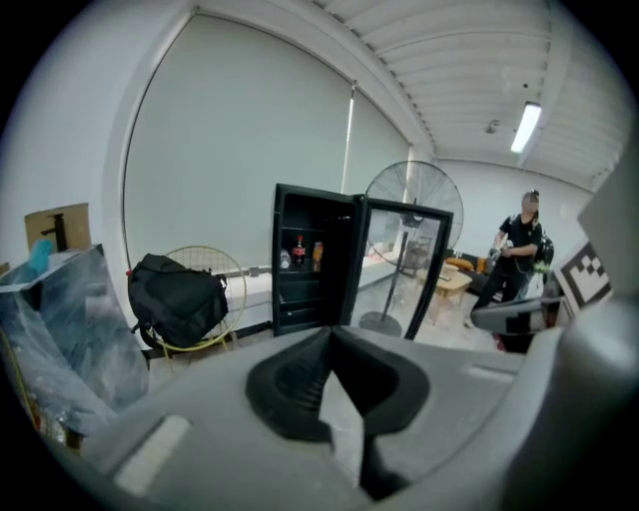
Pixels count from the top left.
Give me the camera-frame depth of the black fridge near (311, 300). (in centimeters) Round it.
100
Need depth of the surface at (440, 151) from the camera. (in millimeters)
2107
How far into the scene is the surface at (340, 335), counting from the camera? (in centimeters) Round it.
9
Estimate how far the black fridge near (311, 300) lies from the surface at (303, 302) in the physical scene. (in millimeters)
59
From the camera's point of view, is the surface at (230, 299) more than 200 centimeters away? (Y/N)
N
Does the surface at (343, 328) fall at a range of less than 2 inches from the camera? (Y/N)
N
